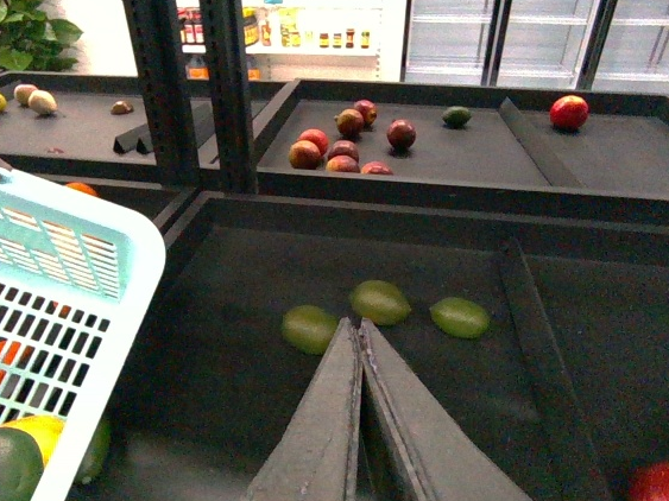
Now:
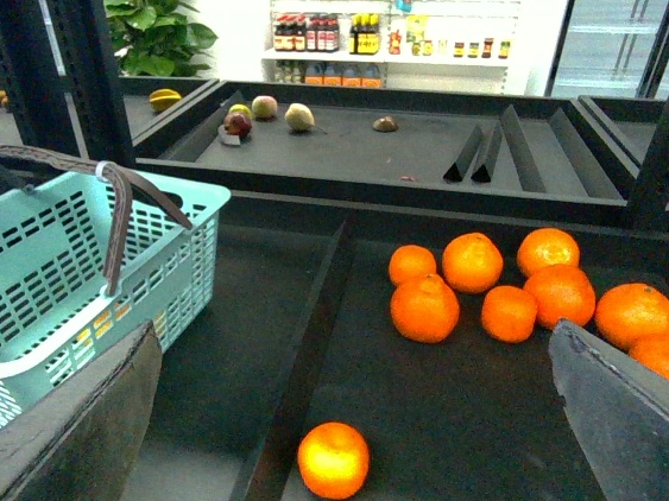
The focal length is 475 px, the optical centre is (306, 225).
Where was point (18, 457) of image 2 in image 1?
on the gripper
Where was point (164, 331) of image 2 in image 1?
hidden
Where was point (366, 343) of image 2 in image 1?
hidden
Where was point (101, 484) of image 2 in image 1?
on the gripper
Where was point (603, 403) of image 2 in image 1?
on the gripper
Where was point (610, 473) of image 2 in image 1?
on the gripper
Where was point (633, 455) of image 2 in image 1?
on the gripper
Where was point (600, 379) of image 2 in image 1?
on the gripper
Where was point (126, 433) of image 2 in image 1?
on the gripper
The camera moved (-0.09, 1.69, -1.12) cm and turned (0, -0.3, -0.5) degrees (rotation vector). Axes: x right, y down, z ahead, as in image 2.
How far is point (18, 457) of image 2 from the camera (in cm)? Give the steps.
Same point in image 1: it moves with the camera, so can't triangulate
Depth by eye: about 6.3 cm
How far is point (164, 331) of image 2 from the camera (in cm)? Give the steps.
Same point in image 1: hidden, so can't triangulate
Depth by eye: about 61.9 cm
